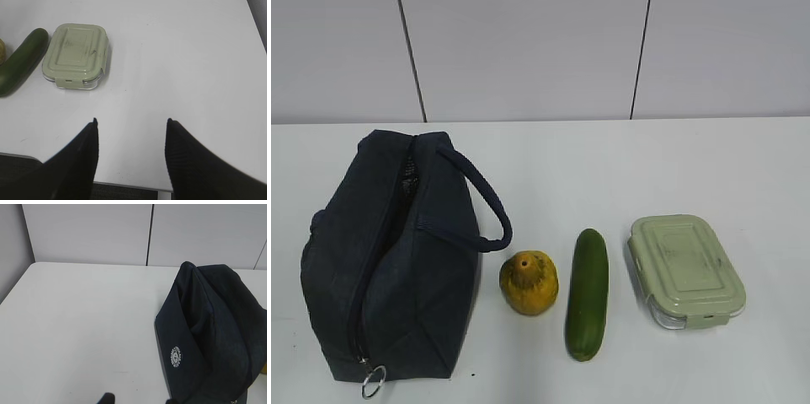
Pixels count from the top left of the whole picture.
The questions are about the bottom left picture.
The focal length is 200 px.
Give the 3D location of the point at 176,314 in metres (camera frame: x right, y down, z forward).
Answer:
(0.089, 0.036, 0.426)

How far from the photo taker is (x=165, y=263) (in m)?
0.81

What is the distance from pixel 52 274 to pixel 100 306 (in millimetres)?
234

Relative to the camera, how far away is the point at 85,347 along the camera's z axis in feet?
1.54

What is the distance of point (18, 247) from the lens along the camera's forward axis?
27.94 inches

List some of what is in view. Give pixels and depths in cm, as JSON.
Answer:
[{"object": "bag", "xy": [208, 333], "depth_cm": 33.5}]

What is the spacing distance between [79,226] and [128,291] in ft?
0.95

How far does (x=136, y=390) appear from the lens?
1.320 feet

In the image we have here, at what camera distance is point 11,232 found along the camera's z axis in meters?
0.67

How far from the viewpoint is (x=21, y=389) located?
398mm

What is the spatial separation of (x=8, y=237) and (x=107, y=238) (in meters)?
0.31

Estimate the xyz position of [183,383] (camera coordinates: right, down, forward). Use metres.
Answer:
(0.089, 0.152, 0.365)

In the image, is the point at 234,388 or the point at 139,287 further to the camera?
the point at 139,287

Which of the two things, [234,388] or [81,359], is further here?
[81,359]

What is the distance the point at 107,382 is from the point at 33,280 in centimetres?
42.1

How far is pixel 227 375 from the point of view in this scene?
0.999ft

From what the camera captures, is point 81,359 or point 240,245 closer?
point 81,359

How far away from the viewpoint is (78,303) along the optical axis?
582 mm
